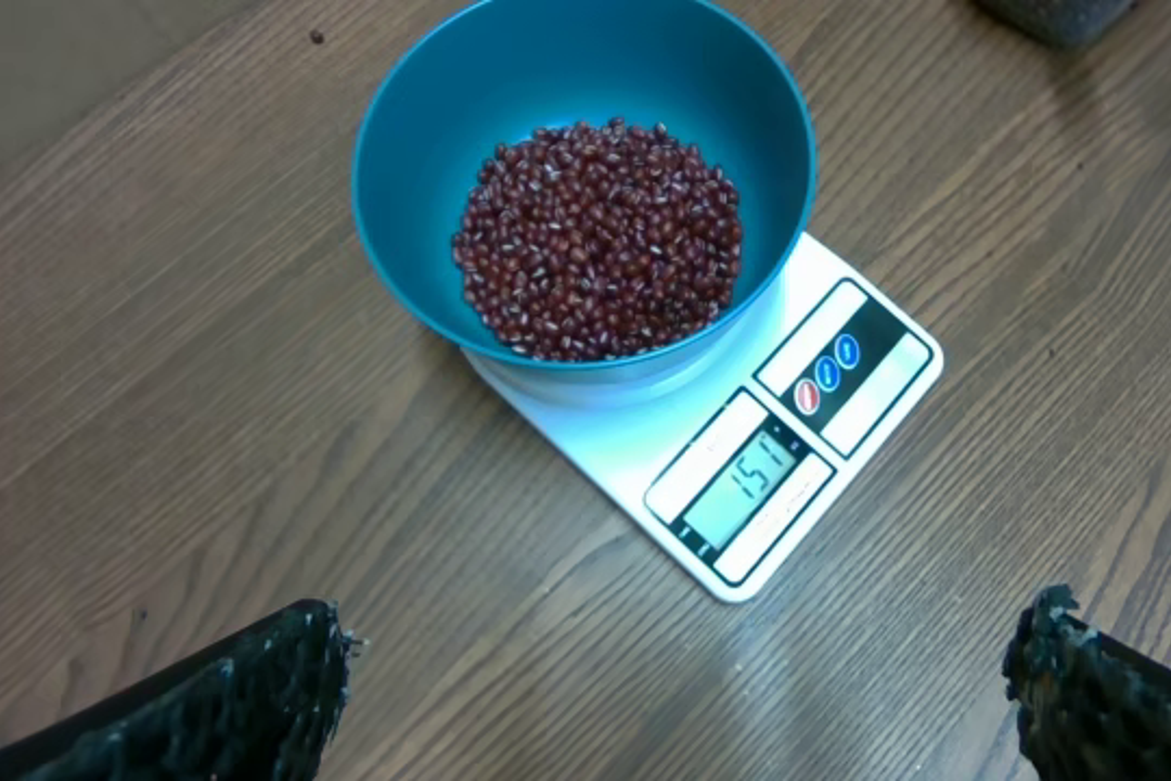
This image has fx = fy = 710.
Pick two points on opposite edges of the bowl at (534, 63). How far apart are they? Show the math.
True span ≈ 16.4 cm
Edges: (352, 185), (814, 185)
Span in pixels = 814 - 352 = 462 px
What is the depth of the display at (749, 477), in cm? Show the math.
True span ≈ 5.2 cm
Edges: (699, 535), (779, 444)
Span in pixels = sqrt((779 - 699)^2 + (535 - 444)^2) = 121 px
Depth = focal length * true span / span in pixels = 710 * 5.2 / 121 = 30.5 cm
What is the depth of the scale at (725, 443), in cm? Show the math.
True span ≈ 15.0 cm
Edges: (601, 484), (824, 247)
Span in pixels = sqrt((824 - 601)^2 + (484 - 247)^2) = 325 px
Depth = focal length * true span / span in pixels = 710 * 15.0 / 325 = 32.8 cm
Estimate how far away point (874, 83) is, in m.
0.39
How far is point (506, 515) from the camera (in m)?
0.32
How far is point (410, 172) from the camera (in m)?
0.28
